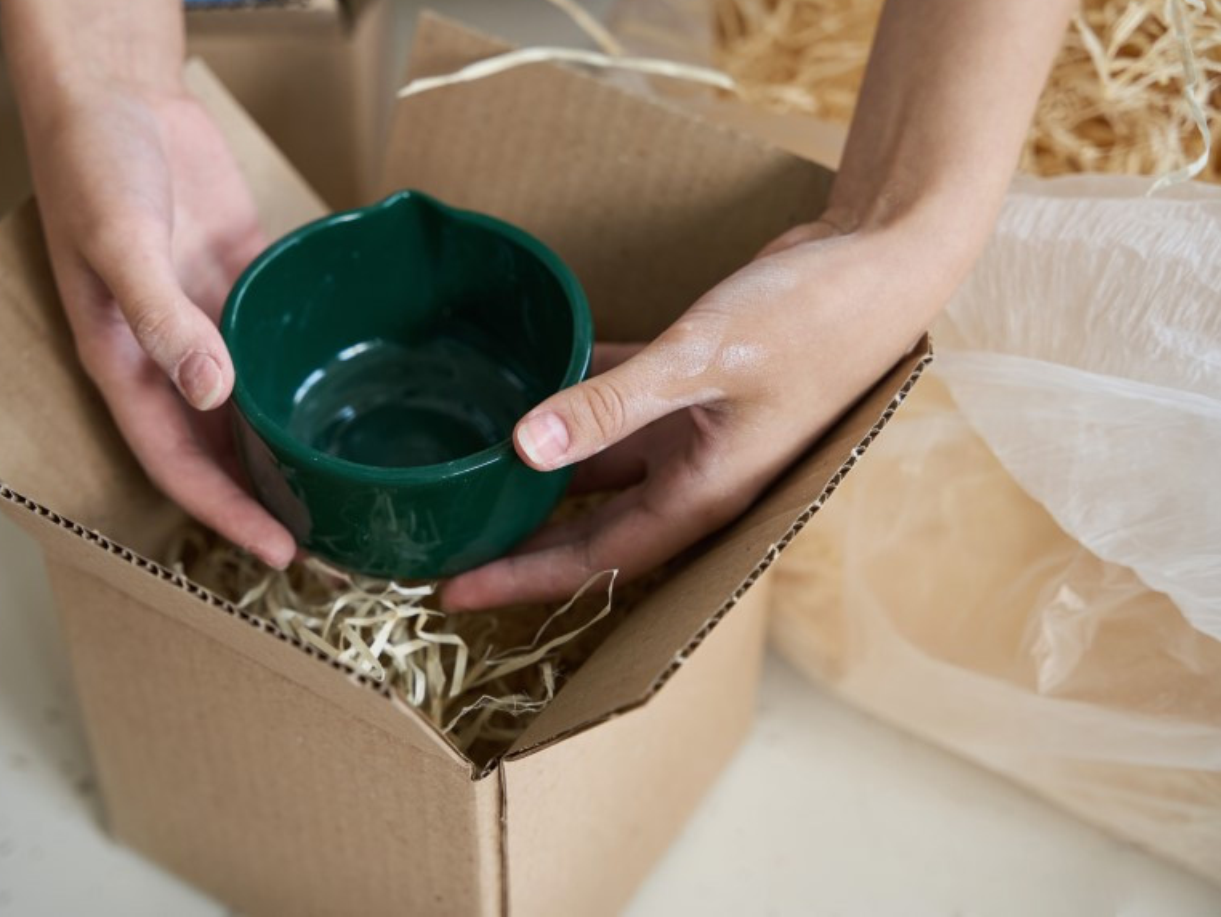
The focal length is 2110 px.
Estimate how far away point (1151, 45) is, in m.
0.70
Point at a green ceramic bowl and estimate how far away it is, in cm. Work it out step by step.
Pixel: (401, 383)
Edges: (372, 573), (430, 197)
Span in pixels = sqrt((430 - 372)^2 + (573 - 197)^2) = 380 px
True span: about 11.0 cm
Depth = focal length * true span / span in pixels = 2110 * 11.0 / 380 = 61.1 cm
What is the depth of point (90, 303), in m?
0.58
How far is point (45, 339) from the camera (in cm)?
60.1
